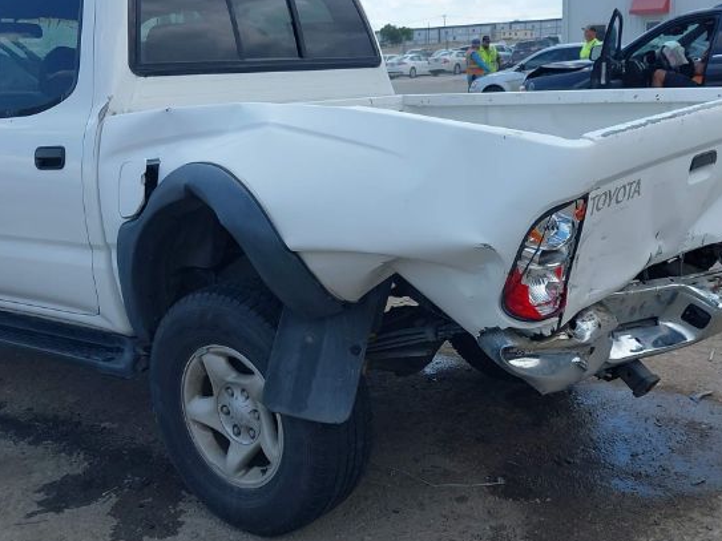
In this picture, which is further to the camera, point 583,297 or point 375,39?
point 375,39

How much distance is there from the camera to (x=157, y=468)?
4043mm

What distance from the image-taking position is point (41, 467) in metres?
4.14

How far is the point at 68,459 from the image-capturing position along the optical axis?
4.20 metres

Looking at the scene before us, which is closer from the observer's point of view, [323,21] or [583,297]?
[583,297]

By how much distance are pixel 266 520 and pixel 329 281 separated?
957 mm

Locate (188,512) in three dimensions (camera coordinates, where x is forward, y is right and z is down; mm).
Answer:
(3640, -672, 944)

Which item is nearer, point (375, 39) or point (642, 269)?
point (642, 269)

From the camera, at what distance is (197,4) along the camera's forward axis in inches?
162

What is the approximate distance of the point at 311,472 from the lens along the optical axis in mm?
3120

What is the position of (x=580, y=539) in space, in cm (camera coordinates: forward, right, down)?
(324, 78, 95)

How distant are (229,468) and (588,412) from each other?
1806 mm

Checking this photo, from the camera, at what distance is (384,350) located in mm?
3350

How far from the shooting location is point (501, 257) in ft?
8.45

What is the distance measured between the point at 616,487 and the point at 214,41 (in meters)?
2.53

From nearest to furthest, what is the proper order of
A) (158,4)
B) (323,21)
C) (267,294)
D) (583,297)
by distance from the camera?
(583,297)
(267,294)
(158,4)
(323,21)

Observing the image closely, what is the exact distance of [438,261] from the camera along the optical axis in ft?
8.81

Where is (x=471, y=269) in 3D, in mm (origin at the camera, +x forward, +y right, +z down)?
(2661, 317, -4)

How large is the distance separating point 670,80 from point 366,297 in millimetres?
8053

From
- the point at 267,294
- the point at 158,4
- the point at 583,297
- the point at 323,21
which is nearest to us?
the point at 583,297

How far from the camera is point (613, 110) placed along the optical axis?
13.3 feet

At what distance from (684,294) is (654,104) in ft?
3.49

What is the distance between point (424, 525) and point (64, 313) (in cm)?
178
